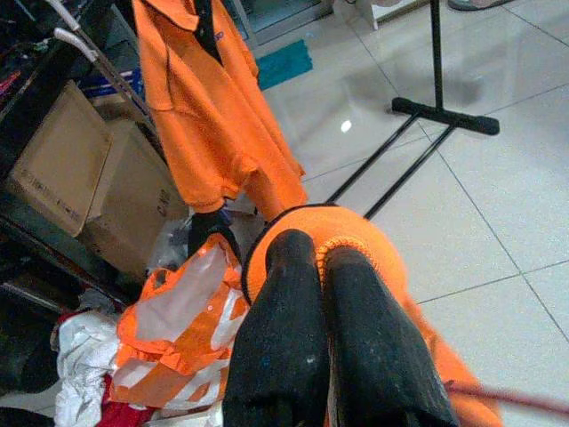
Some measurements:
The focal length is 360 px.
How far back from the lens is the spot at [147, 147]?
=> 112.1 centimeters
Distance of the spot at [132, 100] from the lens?
=> 102.8 centimeters
At what distance from the camera does the spot at [459, 289] appear?
=> 80.8 centimeters
Depth reading at the spot at [452, 163]?
=> 100.0 centimeters
What's the camera depth reading for the spot at [535, 59]?
=> 110.5 centimeters
